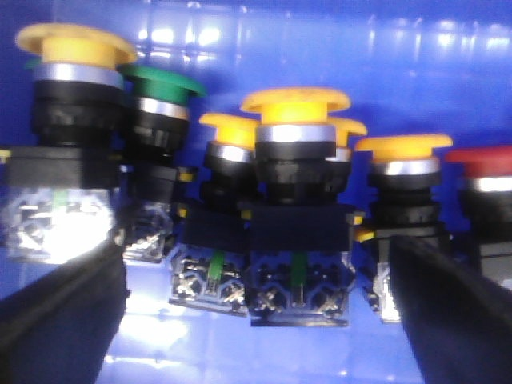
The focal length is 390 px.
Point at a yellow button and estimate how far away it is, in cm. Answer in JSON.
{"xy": [294, 100], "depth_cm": 13.0}
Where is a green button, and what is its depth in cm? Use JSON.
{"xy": [164, 84], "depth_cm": 15.7}
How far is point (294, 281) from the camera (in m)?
0.133
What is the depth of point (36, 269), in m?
0.187
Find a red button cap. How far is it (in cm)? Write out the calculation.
Pixel: (484, 156)
Opposite edges: (478, 147), (479, 177)
Size in pixels = sqrt((479 - 478)^2 + (177 - 147)^2) = 30 px
True size ≈ 1.2 cm
Depth = focal length * true size / size in pixels = 390 * 1.2 / 30 = 15.6 cm
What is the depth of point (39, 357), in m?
0.067
